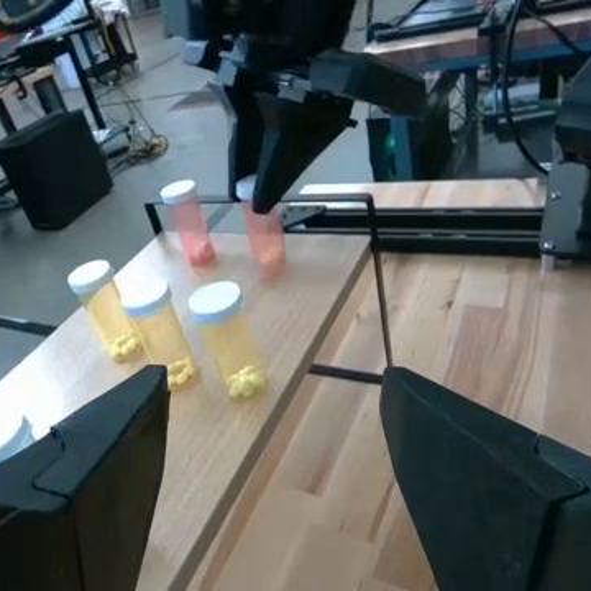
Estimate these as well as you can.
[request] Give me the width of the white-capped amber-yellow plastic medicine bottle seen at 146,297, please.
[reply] 22 mm.
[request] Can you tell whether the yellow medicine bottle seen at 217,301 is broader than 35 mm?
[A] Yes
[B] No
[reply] [B] No
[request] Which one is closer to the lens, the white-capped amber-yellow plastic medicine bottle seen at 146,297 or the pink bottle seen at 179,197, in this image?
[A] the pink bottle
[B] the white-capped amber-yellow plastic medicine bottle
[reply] [B] the white-capped amber-yellow plastic medicine bottle
